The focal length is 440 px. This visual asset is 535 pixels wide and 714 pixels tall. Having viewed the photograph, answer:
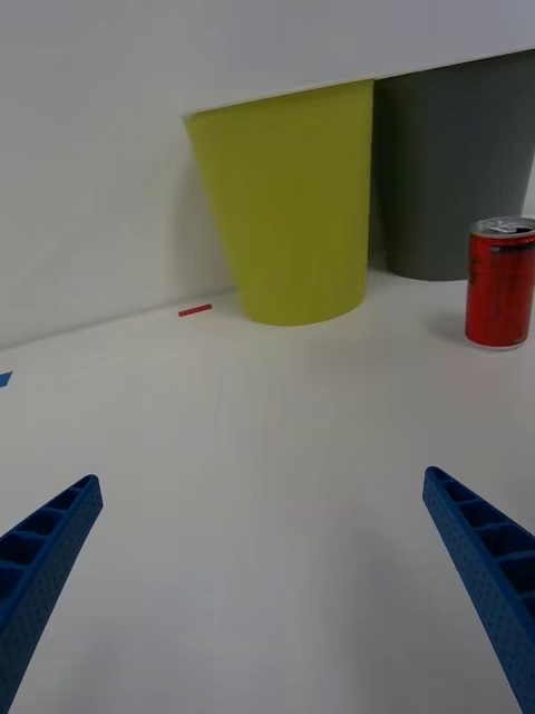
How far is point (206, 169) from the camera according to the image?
0.434 metres

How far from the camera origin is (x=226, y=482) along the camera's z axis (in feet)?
0.975

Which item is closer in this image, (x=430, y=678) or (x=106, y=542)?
(x=430, y=678)

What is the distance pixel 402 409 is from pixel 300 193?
22.5 centimetres

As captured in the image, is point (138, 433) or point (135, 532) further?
point (138, 433)

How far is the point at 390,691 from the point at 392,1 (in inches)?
26.94

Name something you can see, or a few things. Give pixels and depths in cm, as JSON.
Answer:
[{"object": "can", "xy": [501, 283], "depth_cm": 35.5}]

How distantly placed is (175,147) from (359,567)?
1.648ft

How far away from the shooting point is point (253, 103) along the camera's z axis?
1.206 ft

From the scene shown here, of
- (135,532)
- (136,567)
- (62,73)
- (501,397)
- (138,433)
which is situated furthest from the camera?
(62,73)

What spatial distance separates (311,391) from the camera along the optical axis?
14.85 inches

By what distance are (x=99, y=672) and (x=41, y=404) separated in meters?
0.292

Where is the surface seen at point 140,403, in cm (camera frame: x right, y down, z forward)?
(-11.6, 4.1, 40.5)

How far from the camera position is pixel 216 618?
8.49 inches

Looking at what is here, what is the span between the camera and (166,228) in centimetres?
57.2

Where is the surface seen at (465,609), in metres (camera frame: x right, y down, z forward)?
(0.092, 0.115, 0.200)

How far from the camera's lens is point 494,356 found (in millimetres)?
377

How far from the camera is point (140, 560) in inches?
9.96
